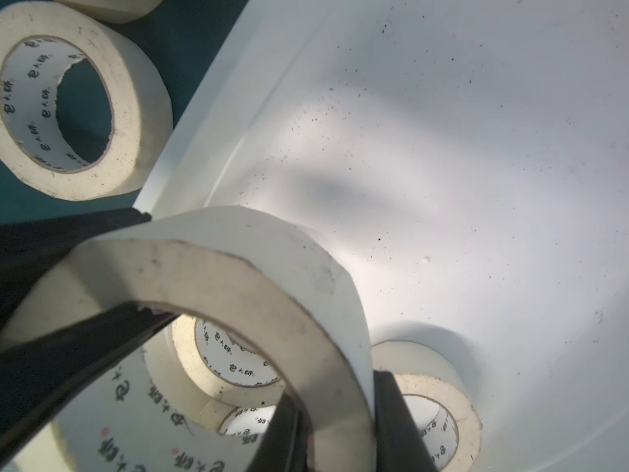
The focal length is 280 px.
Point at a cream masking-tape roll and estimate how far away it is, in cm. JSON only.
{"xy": [38, 36], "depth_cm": 17.7}
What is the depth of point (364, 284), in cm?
23.0
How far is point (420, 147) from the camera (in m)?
0.205
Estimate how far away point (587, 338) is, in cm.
22.8
